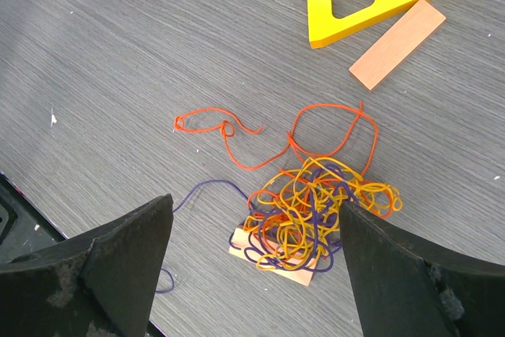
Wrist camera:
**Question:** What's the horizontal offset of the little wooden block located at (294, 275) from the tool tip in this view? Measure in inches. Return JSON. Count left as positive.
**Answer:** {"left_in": -1.2}

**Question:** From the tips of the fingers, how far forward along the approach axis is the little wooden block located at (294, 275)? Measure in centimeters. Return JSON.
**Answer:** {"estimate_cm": 1.3}

